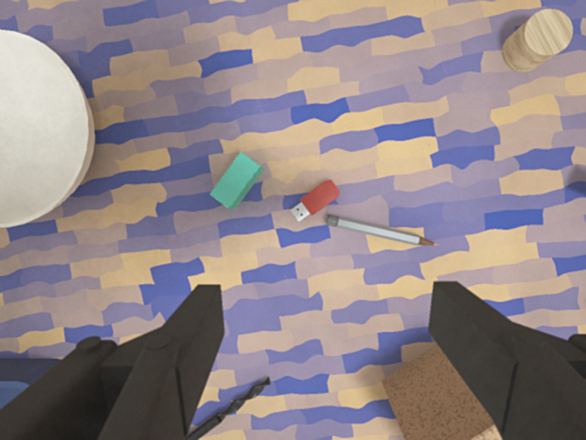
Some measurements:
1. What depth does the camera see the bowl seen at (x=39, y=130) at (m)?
0.266 metres
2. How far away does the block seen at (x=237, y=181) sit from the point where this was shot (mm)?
238 millimetres
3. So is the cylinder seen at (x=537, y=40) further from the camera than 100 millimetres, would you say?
Yep
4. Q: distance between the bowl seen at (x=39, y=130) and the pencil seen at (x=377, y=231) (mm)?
308 millimetres
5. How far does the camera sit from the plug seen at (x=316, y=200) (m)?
0.246 metres
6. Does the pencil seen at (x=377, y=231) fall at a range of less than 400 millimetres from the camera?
Yep
